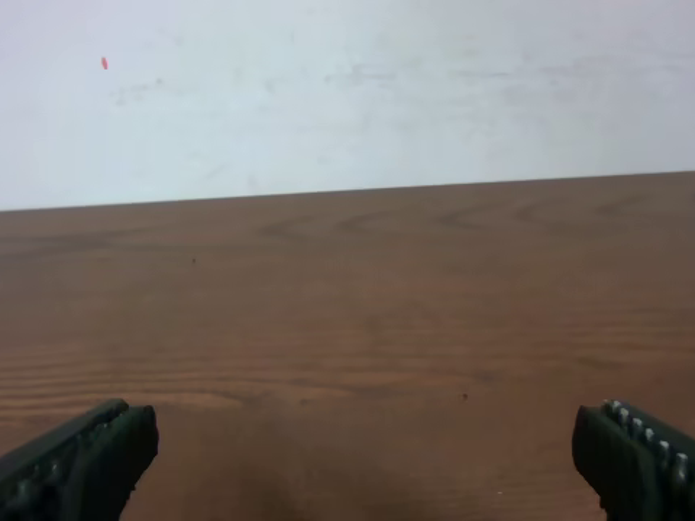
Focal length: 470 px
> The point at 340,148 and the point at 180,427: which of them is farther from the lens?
I think the point at 340,148.
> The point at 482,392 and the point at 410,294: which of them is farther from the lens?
I think the point at 410,294.
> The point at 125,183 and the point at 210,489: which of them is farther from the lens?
I think the point at 125,183.
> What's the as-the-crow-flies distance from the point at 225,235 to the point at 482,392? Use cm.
Close to 33.3 centimeters.
